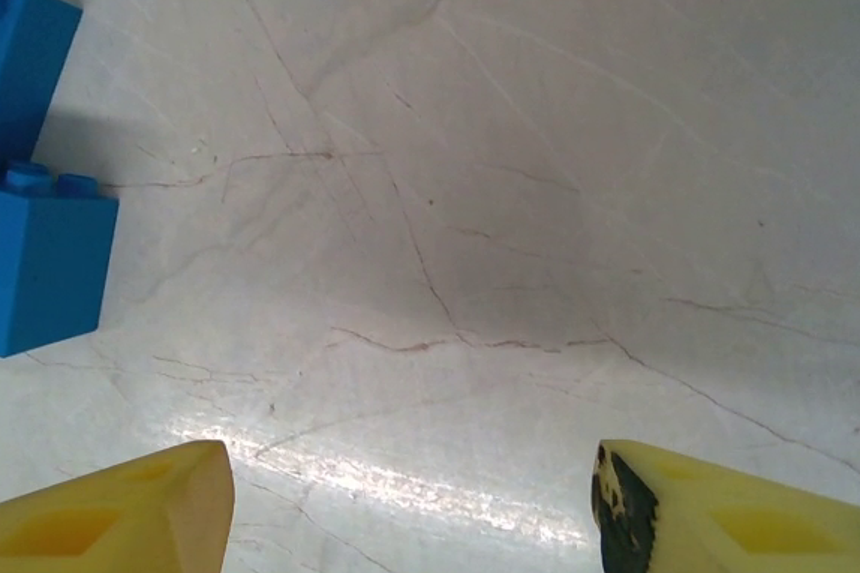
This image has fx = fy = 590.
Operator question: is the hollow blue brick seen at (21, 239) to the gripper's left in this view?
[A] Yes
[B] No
[A] Yes

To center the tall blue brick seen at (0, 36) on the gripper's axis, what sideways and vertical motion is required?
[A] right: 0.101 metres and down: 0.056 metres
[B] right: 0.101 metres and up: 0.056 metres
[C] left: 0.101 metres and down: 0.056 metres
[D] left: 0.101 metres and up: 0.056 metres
[D] left: 0.101 metres and up: 0.056 metres

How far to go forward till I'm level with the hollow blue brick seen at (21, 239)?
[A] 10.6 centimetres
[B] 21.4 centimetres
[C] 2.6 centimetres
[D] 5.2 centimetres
[D] 5.2 centimetres

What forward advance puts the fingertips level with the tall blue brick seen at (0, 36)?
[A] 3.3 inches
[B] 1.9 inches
[A] 3.3 inches

